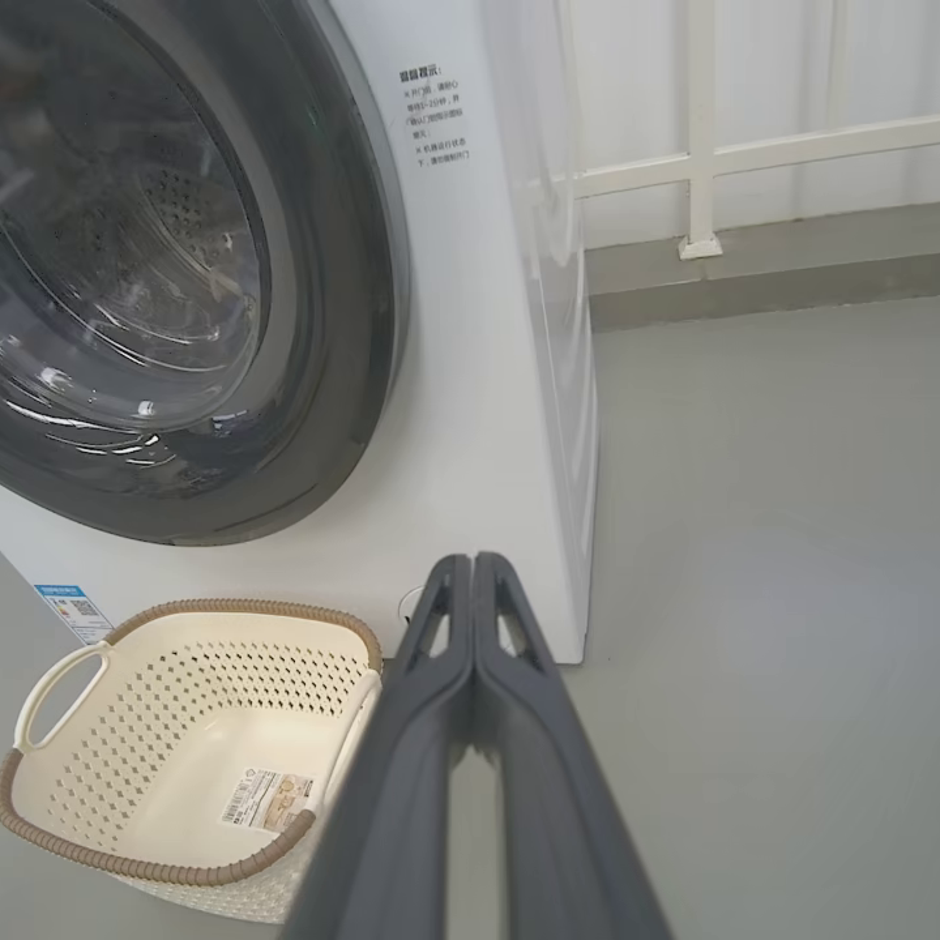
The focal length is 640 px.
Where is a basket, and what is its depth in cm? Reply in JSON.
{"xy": [67, 798], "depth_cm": 50.2}
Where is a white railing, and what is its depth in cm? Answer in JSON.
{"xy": [857, 131], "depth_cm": 95.7}
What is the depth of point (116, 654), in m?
0.564
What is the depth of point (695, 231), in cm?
105.6
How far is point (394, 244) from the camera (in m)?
0.327
